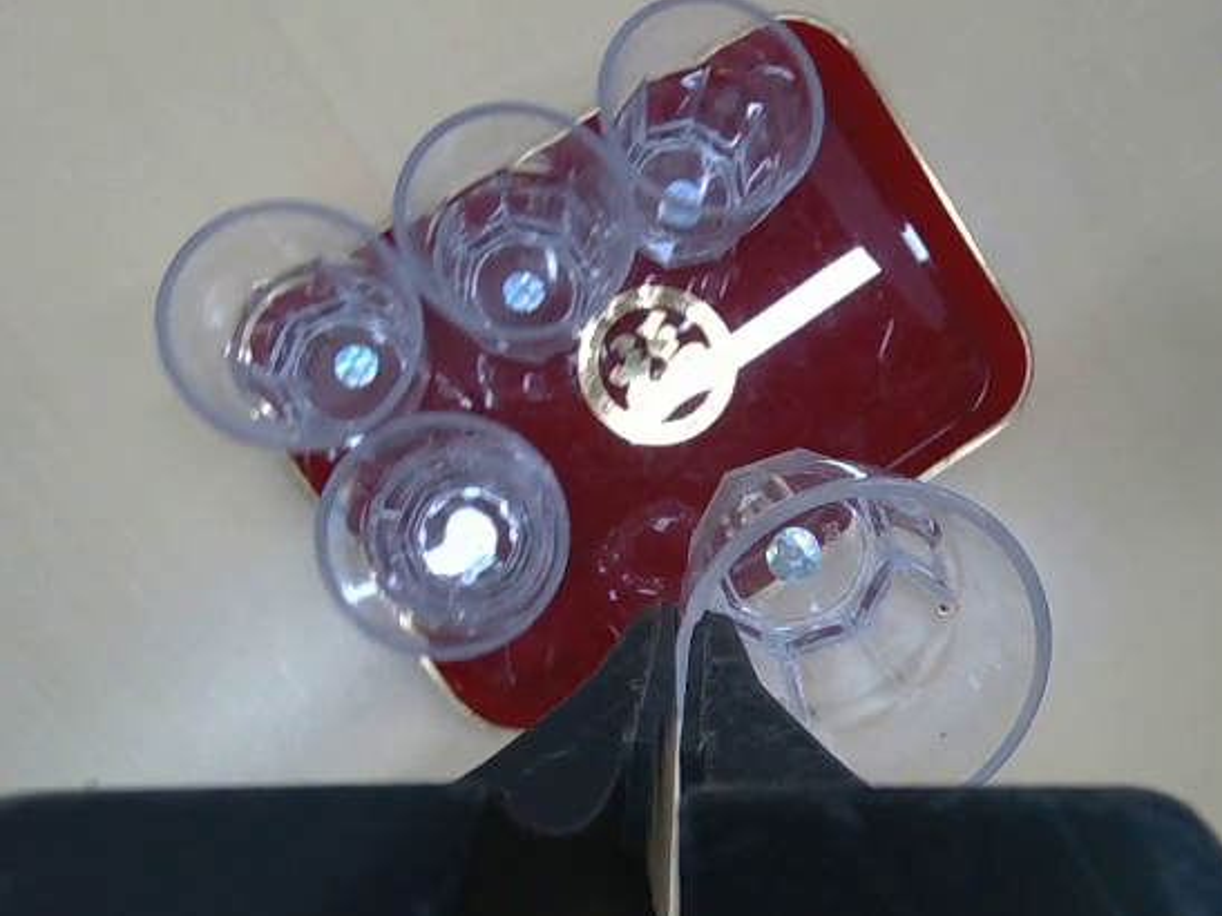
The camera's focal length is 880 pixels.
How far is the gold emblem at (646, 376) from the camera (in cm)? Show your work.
Physical size ≈ 5.7 cm
Edge pixels: (602, 421), (714, 309)
Apparent size = √((714 - 602)² + (421 - 309)²) = 158 px
Depth = focal length · physical size / apparent size = 880 · 5.7 / 158 = 31.7 cm
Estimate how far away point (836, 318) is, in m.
0.320
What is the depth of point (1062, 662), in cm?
33.8
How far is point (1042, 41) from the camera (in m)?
0.341
